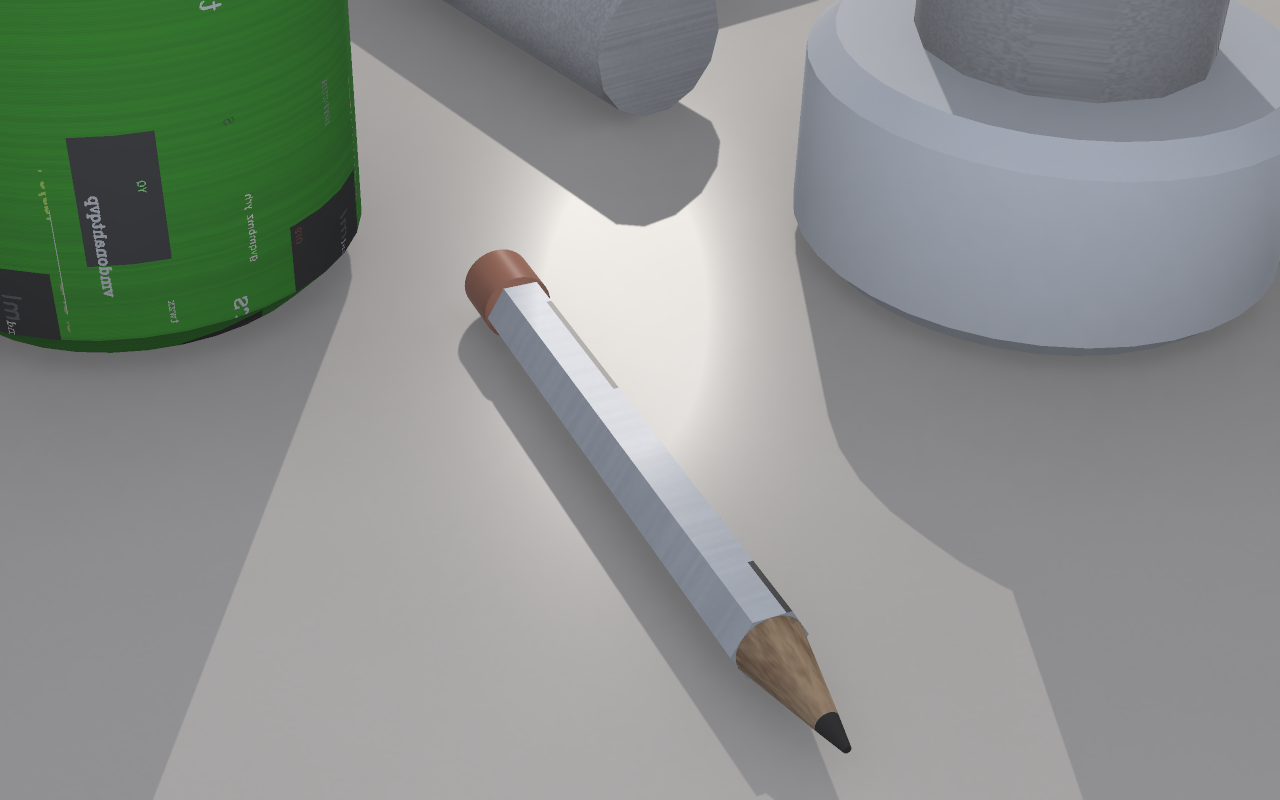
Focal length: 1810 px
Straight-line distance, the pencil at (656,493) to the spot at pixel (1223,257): 9 centimetres.
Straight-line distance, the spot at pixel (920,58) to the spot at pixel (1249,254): 6 centimetres.
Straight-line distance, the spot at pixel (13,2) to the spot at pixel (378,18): 14 centimetres.
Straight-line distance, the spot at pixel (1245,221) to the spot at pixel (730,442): 8 centimetres.
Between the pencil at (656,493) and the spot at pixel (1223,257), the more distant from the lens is the spot at pixel (1223,257).
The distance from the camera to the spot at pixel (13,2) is 22 centimetres.
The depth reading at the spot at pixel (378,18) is 36 centimetres.
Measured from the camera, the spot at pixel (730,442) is 25 centimetres away.
